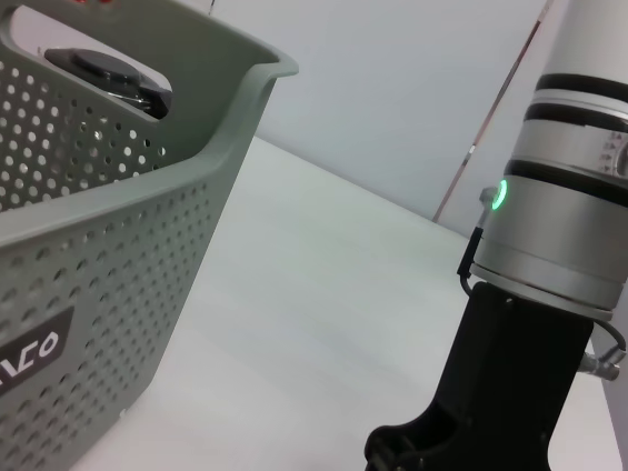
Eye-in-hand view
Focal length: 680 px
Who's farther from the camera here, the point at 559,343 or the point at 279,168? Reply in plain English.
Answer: The point at 279,168, by depth.
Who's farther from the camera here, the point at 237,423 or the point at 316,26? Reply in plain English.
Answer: The point at 316,26, by depth.
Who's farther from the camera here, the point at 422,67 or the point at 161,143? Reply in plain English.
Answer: The point at 422,67, by depth.
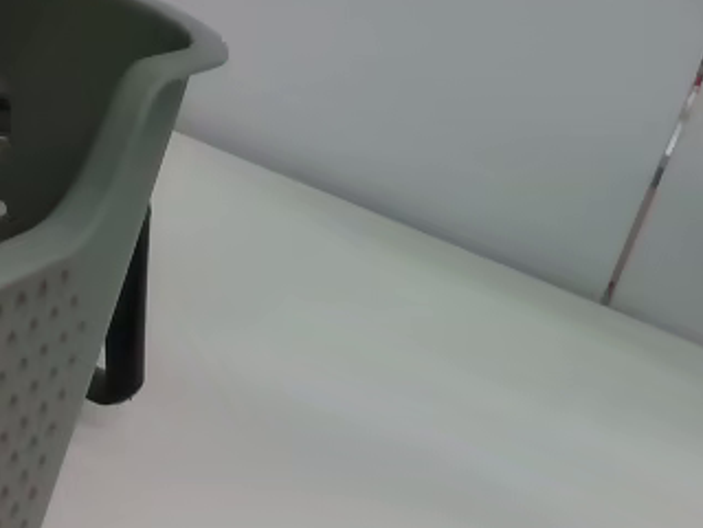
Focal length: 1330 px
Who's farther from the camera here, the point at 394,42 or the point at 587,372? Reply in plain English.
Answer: The point at 394,42, by depth.
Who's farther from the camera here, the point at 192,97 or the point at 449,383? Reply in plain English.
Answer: The point at 192,97, by depth.
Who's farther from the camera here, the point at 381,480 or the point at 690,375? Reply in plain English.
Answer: The point at 690,375, by depth.
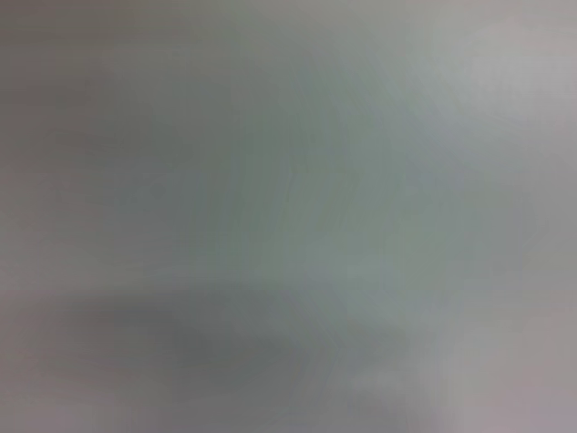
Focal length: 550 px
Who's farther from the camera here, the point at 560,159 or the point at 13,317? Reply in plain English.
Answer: The point at 560,159, by depth.
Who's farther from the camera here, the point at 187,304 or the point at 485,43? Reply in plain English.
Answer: The point at 485,43, by depth.
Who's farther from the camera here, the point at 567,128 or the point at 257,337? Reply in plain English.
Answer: The point at 567,128, by depth.
